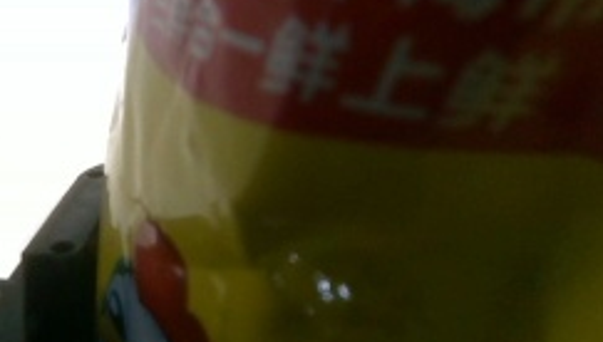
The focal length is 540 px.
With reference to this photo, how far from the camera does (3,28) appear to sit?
0.24 m

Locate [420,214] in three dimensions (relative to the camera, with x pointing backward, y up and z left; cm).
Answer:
(-5.9, -0.5, -1.2)

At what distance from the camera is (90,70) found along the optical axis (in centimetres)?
35.6

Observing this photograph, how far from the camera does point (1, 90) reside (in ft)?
0.86

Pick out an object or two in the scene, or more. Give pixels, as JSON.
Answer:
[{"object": "red band", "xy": [472, 112]}]

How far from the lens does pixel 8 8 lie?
0.23 m

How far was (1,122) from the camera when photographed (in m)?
0.28

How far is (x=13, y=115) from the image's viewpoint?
0.29 m

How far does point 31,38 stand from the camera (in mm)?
264

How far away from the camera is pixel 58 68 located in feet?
1.02
